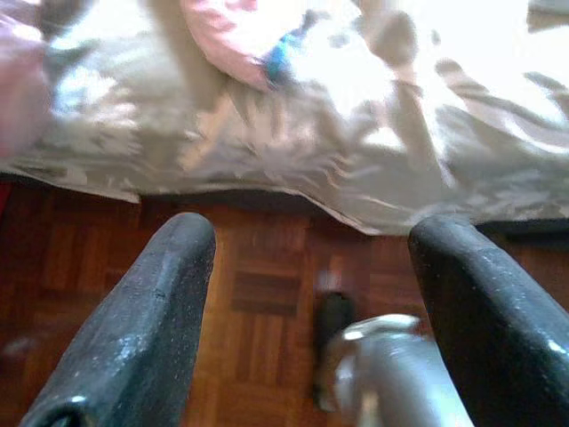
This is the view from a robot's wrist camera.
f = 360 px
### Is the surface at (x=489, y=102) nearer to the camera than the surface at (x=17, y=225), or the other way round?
The surface at (x=489, y=102)

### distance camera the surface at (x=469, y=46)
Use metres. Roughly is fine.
Approximately 0.26m

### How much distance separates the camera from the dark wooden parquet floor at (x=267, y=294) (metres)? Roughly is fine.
Approximately 0.69m

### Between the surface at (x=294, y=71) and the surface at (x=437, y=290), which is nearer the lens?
The surface at (x=437, y=290)

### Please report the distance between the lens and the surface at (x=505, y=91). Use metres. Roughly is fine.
Approximately 0.26m

